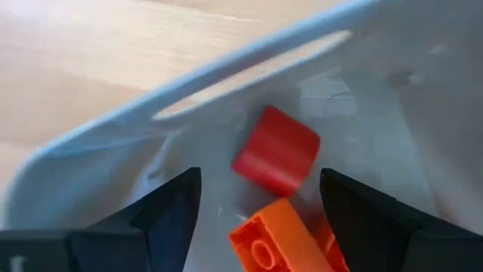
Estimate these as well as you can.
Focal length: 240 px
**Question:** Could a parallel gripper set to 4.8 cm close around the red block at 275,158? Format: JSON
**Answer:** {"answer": true}

